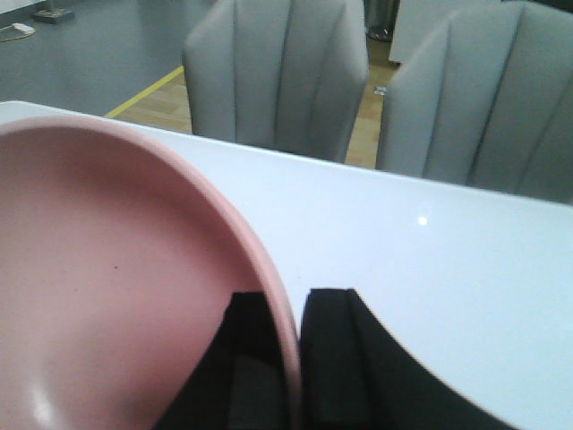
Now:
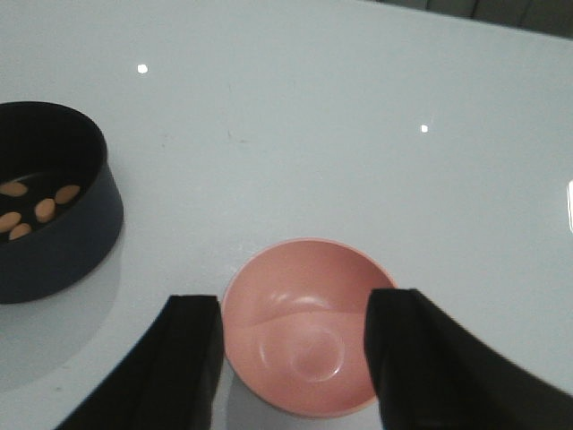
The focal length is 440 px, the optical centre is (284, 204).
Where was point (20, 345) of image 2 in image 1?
out of view
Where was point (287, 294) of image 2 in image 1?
out of view
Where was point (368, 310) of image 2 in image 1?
on the gripper
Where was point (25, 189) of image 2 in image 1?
out of view
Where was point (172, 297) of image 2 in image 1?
on the gripper
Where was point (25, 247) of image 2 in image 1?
out of view
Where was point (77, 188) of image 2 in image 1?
out of view
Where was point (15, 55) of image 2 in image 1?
out of view
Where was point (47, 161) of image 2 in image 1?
out of view
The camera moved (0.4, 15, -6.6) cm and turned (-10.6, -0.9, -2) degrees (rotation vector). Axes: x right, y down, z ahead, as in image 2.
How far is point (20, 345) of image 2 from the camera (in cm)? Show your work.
Match in image 1: out of view, so can't triangulate
Estimated depth ≈ 34.9 cm
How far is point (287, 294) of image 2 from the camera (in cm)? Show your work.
Match in image 1: out of view, so can't triangulate
Estimated depth ≈ 36.2 cm
